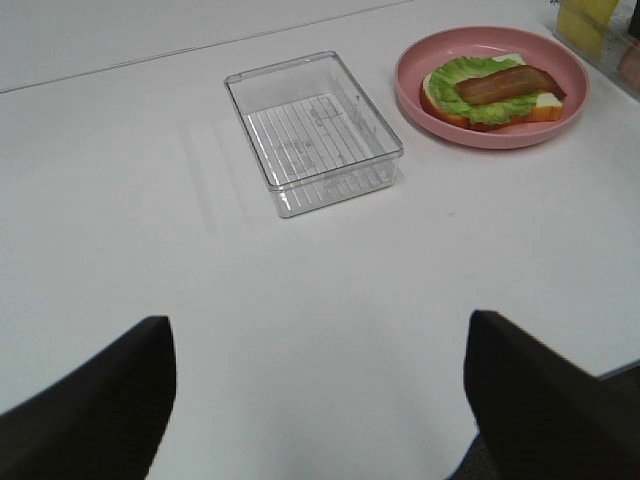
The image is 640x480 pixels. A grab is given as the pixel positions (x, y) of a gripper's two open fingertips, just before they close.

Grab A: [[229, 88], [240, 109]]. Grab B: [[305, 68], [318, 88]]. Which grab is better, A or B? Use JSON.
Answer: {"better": "B", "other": "off_balance"}

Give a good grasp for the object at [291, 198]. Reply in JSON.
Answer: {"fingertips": [[346, 130], [388, 116]]}

